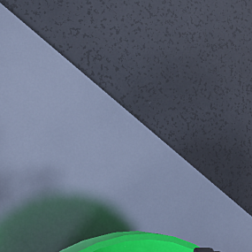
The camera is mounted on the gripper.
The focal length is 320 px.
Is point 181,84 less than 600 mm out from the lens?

Yes.

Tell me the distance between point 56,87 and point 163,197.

Approximately 110 mm.

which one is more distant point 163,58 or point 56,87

Point 163,58.

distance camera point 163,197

Approximately 233 mm.

